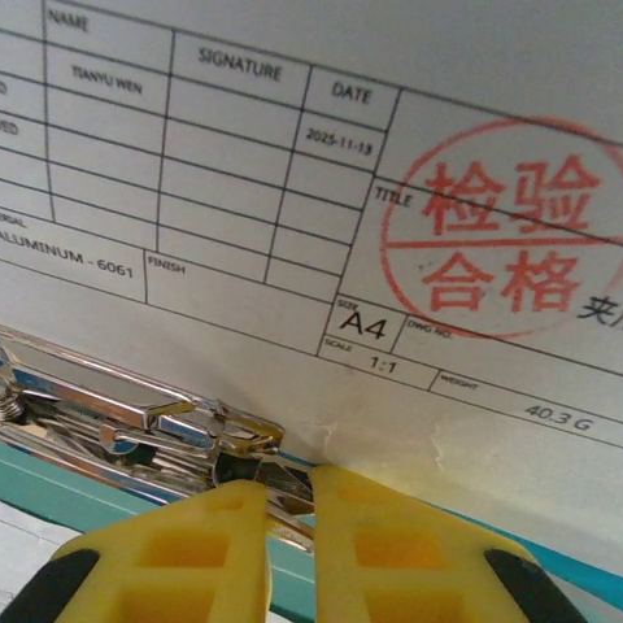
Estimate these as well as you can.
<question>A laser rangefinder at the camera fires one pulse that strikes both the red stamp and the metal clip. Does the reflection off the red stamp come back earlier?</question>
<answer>Yes.</answer>
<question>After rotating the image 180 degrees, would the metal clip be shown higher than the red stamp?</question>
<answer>Yes.</answer>
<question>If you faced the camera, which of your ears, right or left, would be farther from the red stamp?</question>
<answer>Right.</answer>
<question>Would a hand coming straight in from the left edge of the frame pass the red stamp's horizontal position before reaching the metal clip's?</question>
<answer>No.</answer>
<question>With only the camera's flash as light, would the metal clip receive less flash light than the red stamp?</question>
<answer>Yes.</answer>
